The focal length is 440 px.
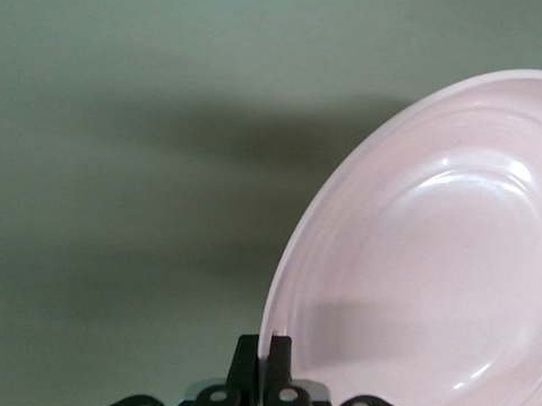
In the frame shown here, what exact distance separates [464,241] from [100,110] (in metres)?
0.245

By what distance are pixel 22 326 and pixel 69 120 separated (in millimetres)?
170

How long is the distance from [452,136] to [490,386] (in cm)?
12.5

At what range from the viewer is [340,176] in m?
0.140

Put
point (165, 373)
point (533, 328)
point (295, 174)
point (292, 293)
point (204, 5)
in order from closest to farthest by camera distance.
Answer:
point (292, 293)
point (533, 328)
point (204, 5)
point (295, 174)
point (165, 373)

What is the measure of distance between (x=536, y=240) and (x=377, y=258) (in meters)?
0.076

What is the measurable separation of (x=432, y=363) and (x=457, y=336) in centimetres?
1.6

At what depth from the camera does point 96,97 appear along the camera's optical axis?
0.978 feet

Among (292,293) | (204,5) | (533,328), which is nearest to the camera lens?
(292,293)

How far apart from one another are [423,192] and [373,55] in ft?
0.562

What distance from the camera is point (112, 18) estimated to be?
28.3 centimetres

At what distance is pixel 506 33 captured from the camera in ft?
0.992

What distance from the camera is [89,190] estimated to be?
318mm

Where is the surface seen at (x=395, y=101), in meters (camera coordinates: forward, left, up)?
(0.313, -0.090, 0.074)

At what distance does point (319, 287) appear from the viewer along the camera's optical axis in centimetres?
15.9

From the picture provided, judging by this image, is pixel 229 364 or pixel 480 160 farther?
pixel 229 364

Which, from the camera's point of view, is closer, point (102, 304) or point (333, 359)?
point (333, 359)

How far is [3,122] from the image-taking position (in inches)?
11.74

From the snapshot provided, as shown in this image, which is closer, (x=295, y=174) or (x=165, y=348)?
(x=295, y=174)

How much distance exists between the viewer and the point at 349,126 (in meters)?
0.317

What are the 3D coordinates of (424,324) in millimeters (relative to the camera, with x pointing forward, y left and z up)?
(182, -65, -51)

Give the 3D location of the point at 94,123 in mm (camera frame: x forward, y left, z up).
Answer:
(303, 120, 54)

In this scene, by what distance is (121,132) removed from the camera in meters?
0.307
